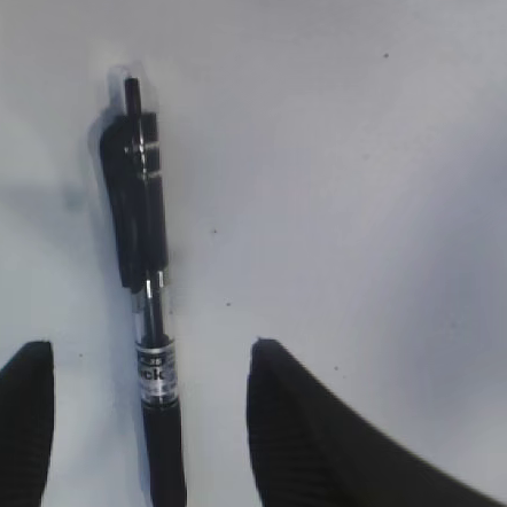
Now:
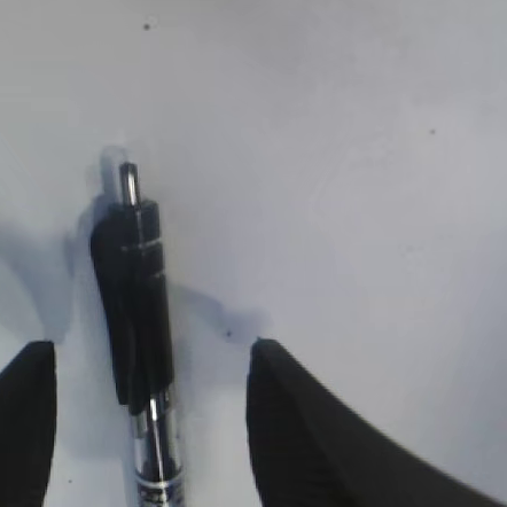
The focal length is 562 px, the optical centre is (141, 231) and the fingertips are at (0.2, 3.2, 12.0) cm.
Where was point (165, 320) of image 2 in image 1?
[161, 213]
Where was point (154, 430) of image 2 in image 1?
[150, 306]
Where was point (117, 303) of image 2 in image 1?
[121, 198]
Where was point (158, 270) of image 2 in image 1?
[156, 170]
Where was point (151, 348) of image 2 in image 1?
[149, 235]
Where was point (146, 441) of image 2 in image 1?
[143, 314]
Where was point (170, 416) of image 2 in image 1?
[164, 296]
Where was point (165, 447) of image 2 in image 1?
[160, 320]
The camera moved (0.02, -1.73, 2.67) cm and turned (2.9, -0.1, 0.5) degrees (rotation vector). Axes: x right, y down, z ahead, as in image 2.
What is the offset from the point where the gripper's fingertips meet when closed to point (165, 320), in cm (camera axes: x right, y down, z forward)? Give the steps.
Same point in image 1: (161, 213)
Lens distortion: small
Corrected for the turn = (161, 213) rotated by (-2.9, 0.1, -0.5) degrees = (162, 241)
Disparity in y = 241 - 320 = -79 px
Pixels from centre = 241 - 231 = 10 px
Depth = (focal length * move down - pixels from centre * move ahead) / disparity = (562 * (-1.73) - 10 * 2.67) / (-79) = (-972.26 - 26.7) / (-79) = -998.96 / (-79) = 12.6 cm
Right of the camera = (x - centre x) * depth / focal length = (165 - 141) * 12.6 / 562 = 0.5 cm
Down from the camera = (y - centre y) * depth / focal length = (320 - 231) * 12.6 / 562 = 2.0 cm
Offset = (right, down, depth) - fingertips = (0.5, 2.0, 12.6) - (0.2, 3.2, 12.0) = (0.3, -1.2, 0.6) cm
Between the fingers? maybe
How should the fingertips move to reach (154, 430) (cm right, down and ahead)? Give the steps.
Same point in image 1: (150, 306)
Lens distortion: small
Corrected for the turn = (150, 306) rotated by (-2.9, 0.1, -0.5) degrees = (152, 335)
Disparity in y = 335 - 430 = -95 px
Pixels from centre = 335 - 231 = 104 px
Depth = (focal length * move down - pixels from centre * move ahead) / disparity = (562 * (-1.73) - 104 * 2.67) / (-95) = (-972.26 - 277.68) / (-95) = -1249.94 / (-95) = 13.2 cm
Right of the camera = (x - centre x) * depth / focal length = (154 - 141) * 13.2 / 562 = 0.3 cm
Down from the camera = (y - centre y) * depth / focal length = (430 - 231) * 13.2 / 562 = 4.7 cm
Offset = (right, down, depth) - fingertips = (0.3, 4.7, 13.2) - (0.2, 3.2, 12.0) = (0.1, 1.5, 1.2) cm
Between the fingers? maybe
